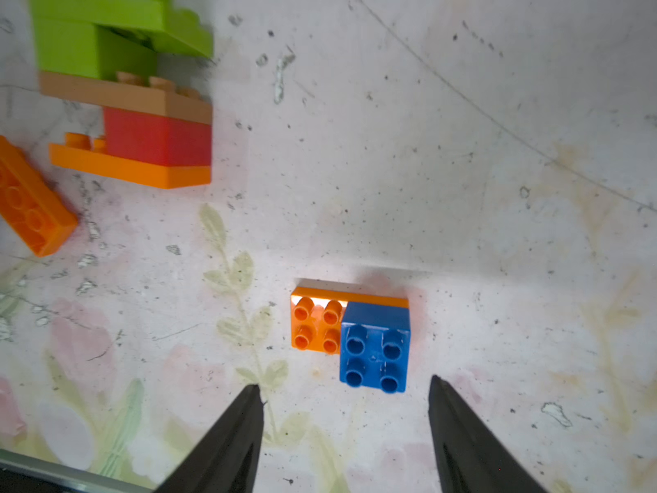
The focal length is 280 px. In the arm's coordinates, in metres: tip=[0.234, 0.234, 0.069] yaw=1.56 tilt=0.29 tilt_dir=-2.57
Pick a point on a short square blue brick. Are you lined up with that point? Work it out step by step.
Short square blue brick: at (375, 346)
Where the gripper would land: (356, 348)
Offset right in the image ≈ 0.009 m
Offset up in the image ≈ -0.002 m
Image right, in the arm's axes = (cos(yaw), sin(yaw)) = (cos(1.56), sin(1.56)) = (0.011, 1.000)
Image up, in the arm's axes = (-sin(yaw), cos(yaw)) = (-1.000, 0.011)
Move = offset right * image right + offset up * image up = 0.009 * (0.011, 1.000) + (-0.002) * (-1.000, 0.011) = (0.002, 0.009) m
Target = tip + move = (0.234, 0.234) + (0.002, 0.009) = (0.236, 0.243) m
Distance to move = sqrt(0.002^2 + 0.009^2) = 0.009 m
Lined up (within 0.02 m)? 0.009 < 0.02, so yes
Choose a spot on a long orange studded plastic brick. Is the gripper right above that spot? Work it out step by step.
Long orange studded plastic brick: at (316, 328)
Where the gripper would land: (356, 348)
Offset right in the image ≈ -0.025 m
Offset up in the image ≈ -0.007 m, after correcting for the viewing angle (in raw pixels, the point is above the landing spot)
Image right, in the arm's axes = (cos(yaw), sin(yaw)) = (cos(1.56), sin(1.56)) = (0.011, 1.000)
Image up, in the arm's axes = (-sin(yaw), cos(yaw)) = (-1.000, 0.011)
Move = offset right * image right + offset up * image up = -0.025 * (0.011, 1.000) + (-0.007) * (-1.000, 0.011) = (0.007, -0.025) m
Target = tip + move = (0.234, 0.234) + (0.007, -0.025) = (0.241, 0.209) m
Distance to move = sqrt(0.007^2 + (-0.025)^2) = 0.026 m
Lined up (within 0.02 m)? 0.026 >= 0.02, so no
